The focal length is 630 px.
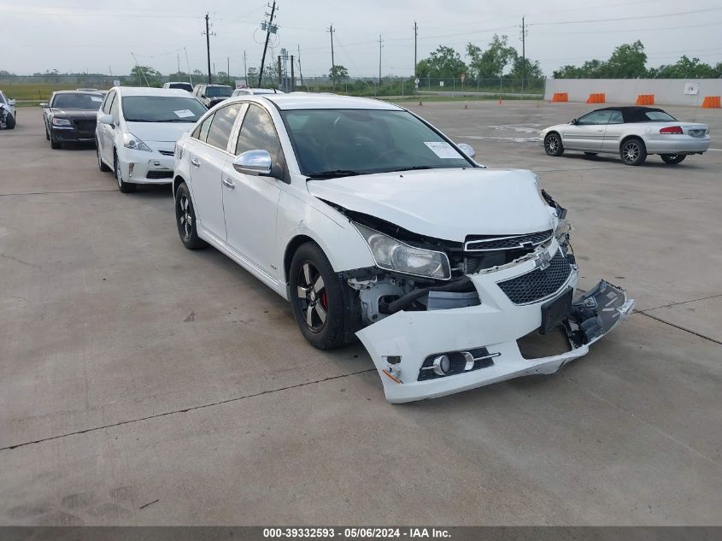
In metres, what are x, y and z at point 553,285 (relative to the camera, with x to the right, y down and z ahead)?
(1.20, 0.10, 3.93)

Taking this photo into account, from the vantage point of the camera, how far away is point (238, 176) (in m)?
5.25

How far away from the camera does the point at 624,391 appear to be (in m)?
3.88

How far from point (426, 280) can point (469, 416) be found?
815 mm

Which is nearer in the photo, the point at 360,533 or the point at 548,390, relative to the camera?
the point at 360,533

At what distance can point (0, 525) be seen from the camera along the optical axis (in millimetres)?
2676

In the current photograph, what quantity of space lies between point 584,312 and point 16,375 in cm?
381

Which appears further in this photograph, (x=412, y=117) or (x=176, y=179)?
(x=176, y=179)

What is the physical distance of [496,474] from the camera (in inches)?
120

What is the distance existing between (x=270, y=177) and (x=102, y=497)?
102 inches

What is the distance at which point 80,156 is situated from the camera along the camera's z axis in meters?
15.7

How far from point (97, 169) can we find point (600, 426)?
41.1 feet

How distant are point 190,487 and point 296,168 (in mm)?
2378

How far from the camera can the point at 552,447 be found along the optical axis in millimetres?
3287

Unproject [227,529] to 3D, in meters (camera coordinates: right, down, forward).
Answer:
(-0.57, 1.11, 2.68)

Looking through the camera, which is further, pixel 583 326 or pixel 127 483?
pixel 583 326

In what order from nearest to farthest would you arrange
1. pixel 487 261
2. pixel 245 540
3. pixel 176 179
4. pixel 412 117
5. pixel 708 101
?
pixel 245 540
pixel 487 261
pixel 412 117
pixel 176 179
pixel 708 101

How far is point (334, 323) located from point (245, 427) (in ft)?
3.02

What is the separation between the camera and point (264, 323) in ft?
16.2

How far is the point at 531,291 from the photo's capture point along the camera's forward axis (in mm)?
3760

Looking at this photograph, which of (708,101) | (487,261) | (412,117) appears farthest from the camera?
(708,101)

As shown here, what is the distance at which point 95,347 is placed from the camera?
4.44 metres

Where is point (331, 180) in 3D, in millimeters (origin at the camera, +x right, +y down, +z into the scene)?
(-199, -615, 4301)
